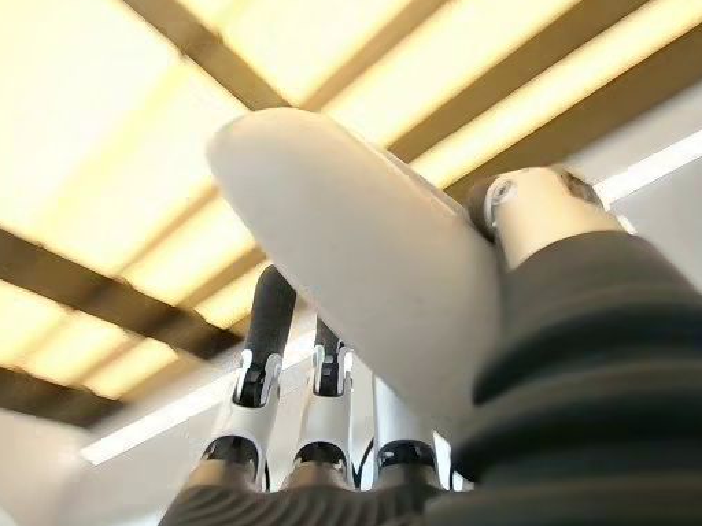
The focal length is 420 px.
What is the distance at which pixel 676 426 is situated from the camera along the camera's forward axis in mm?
43

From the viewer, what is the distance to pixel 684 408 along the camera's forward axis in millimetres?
43

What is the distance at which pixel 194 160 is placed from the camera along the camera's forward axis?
637mm

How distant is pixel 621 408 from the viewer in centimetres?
4.5

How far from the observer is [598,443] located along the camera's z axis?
0.152ft

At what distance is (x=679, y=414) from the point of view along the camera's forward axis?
0.142 ft

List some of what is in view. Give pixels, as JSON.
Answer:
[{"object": "plate", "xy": [351, 249]}]
